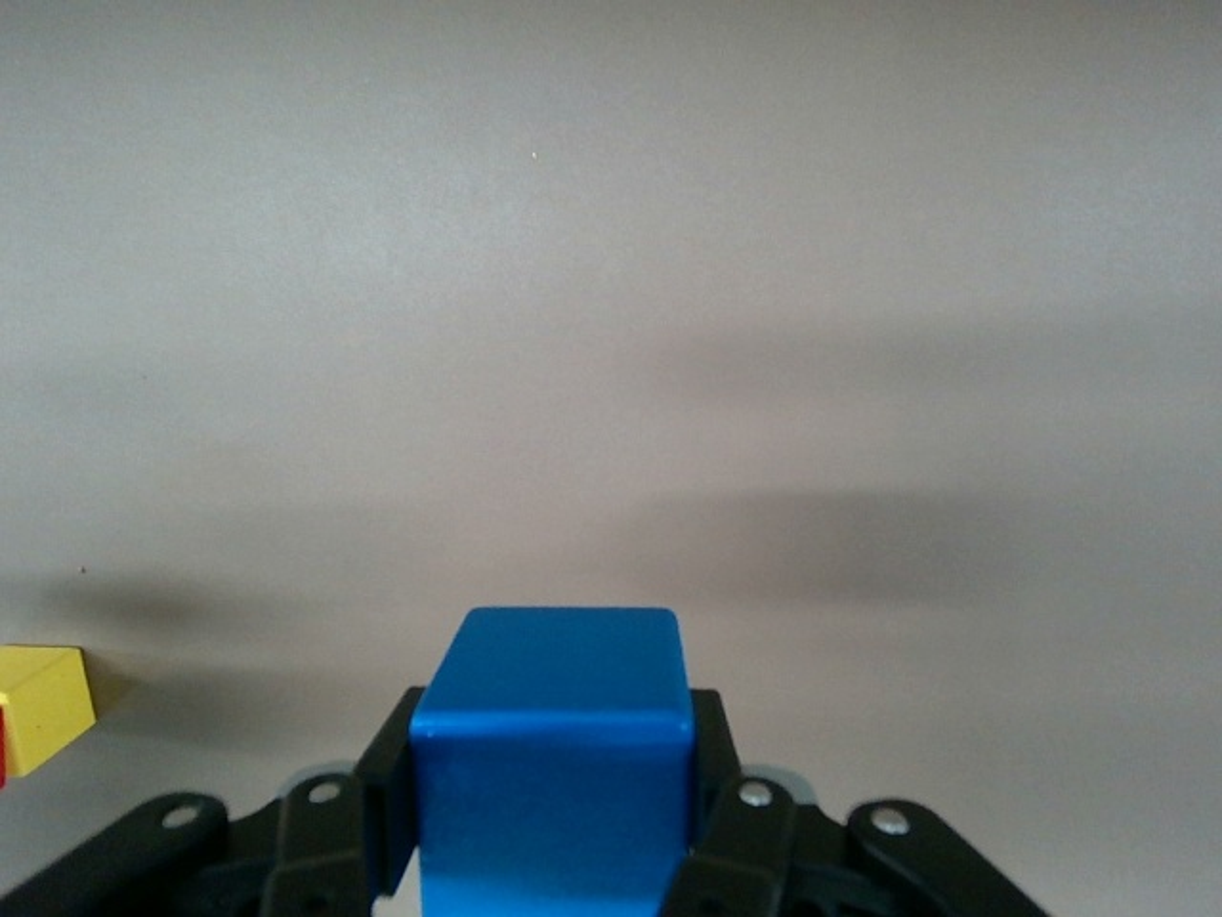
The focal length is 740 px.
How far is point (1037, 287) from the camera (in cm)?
32.4
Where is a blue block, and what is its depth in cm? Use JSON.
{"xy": [554, 730], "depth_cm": 12.6}
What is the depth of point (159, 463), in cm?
38.2
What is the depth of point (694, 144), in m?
0.322
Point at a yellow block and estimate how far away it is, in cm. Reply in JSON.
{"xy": [44, 688], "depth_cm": 39.5}
